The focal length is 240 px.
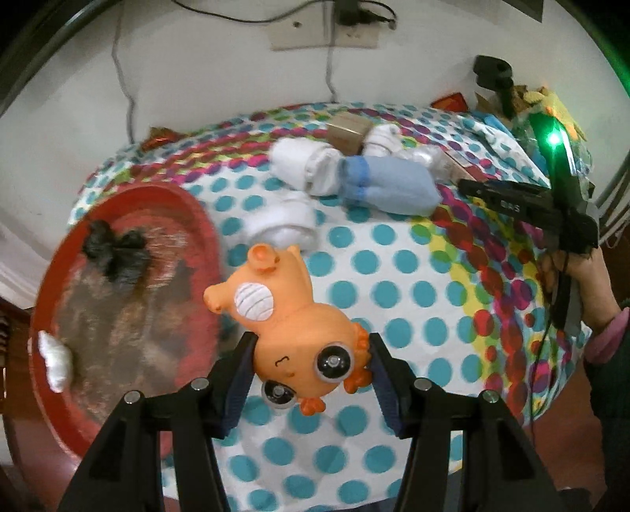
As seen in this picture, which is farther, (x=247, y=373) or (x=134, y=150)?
(x=134, y=150)

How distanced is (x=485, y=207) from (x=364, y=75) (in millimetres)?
295

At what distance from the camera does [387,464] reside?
0.132 metres

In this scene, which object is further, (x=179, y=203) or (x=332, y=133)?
(x=332, y=133)

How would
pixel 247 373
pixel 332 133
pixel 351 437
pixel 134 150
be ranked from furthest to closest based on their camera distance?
pixel 134 150, pixel 332 133, pixel 351 437, pixel 247 373

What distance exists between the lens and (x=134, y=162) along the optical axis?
0.987ft

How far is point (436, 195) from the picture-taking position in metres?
0.198

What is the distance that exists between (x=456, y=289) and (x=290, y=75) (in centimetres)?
38.9

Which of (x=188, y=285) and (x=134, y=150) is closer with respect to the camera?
(x=188, y=285)

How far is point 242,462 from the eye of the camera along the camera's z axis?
0.137m

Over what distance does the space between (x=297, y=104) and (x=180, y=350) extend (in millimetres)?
406

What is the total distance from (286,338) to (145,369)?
0.172 metres

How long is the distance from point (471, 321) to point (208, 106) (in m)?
0.477

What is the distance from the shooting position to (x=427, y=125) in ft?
1.065

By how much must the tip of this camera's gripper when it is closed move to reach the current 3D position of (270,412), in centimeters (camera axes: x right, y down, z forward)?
(-3.0, 7.0, 2.6)

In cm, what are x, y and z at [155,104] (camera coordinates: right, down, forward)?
(-26.7, -28.8, 27.6)

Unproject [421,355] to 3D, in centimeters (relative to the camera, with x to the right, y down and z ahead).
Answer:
(8.8, 6.7, 17.0)

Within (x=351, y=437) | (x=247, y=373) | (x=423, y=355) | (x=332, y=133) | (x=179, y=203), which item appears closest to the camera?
(x=247, y=373)

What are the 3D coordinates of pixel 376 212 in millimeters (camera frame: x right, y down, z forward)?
(67, -60, 236)

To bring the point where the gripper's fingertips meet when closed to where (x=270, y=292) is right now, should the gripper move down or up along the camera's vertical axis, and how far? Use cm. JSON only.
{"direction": "up", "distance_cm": 2.6}

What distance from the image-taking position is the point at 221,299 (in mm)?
102

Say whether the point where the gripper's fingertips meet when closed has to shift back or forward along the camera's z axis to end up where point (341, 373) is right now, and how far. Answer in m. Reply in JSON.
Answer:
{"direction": "back", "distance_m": 0.042}

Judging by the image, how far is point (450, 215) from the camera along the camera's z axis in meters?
0.233

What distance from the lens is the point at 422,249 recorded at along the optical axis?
0.703 feet

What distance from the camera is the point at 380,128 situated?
0.797ft

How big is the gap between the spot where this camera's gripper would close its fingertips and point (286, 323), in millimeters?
36

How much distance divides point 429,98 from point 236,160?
0.390m
